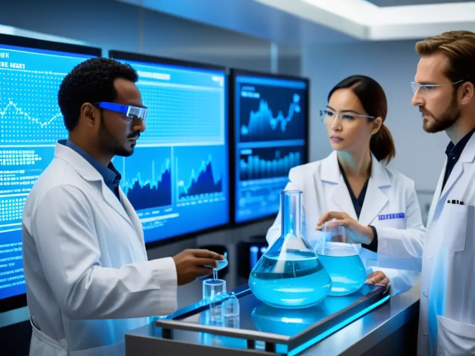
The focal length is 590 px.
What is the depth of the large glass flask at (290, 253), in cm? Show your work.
Endpoints: (289, 190), (289, 308)
Real size ≈ 26.4 cm
Size in the image = 308 - 190 = 118 px
Depth = focal length × real size / size in the image = 590 × 26.4 / 118 = 132.0 cm
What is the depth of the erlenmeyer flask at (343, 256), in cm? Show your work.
Endpoints: (323, 226), (347, 295)
Real size ≈ 18.5 cm
Size in the image = √((347 - 323)² + (295 - 226)²) = 73 px
Depth = focal length × real size / size in the image = 590 × 18.5 / 73 = 149.5 cm
